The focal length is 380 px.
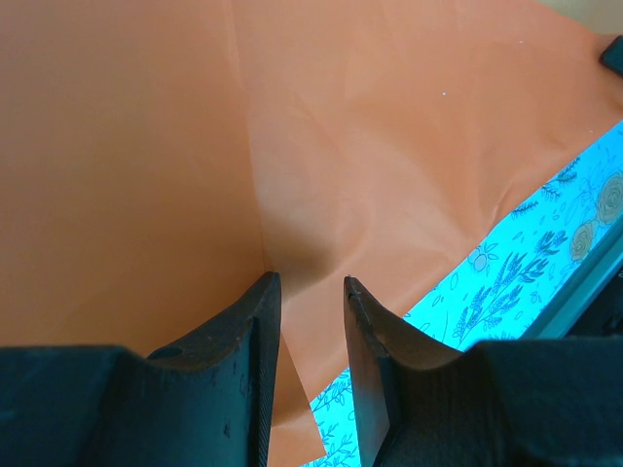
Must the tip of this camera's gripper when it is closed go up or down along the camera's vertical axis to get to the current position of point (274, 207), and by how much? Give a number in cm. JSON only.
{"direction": "up", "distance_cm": 2.9}

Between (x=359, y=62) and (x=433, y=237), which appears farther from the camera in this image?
(x=433, y=237)

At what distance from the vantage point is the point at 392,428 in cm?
6.0

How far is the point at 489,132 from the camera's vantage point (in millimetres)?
194

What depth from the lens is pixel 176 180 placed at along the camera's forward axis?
130 millimetres

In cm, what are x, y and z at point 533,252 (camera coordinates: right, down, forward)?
(14.4, 1.2, 24.0)

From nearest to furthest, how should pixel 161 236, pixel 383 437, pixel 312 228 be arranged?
pixel 383 437 → pixel 161 236 → pixel 312 228

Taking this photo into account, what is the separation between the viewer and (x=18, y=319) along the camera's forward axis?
11.8 centimetres

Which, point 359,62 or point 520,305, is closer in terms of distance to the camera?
point 359,62

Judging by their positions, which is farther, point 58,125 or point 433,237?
point 433,237

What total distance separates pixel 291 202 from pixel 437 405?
0.366 ft

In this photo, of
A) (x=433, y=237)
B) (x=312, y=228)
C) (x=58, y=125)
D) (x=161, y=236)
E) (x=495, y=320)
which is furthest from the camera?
(x=495, y=320)

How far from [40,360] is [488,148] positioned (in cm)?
20.8

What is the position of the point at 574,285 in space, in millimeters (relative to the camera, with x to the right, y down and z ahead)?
(195, 37, 276)

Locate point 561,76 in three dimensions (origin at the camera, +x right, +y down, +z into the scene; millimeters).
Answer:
(140, -87, 208)

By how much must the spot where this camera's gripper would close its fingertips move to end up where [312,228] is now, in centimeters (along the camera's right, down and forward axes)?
(0.1, -2.1, 0.8)

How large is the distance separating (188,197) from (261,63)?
2.11 inches

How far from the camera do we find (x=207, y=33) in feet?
0.409

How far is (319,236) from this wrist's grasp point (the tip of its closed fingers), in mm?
21

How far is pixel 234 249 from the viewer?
14.5 cm

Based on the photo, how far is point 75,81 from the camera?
0.367 feet

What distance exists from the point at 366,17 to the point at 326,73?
2.8cm

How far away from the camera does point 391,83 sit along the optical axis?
0.523 feet

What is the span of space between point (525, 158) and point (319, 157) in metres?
0.132

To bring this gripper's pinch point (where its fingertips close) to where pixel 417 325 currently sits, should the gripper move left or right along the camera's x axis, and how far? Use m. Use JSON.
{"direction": "right", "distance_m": 0.058}

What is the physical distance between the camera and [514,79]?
193 millimetres
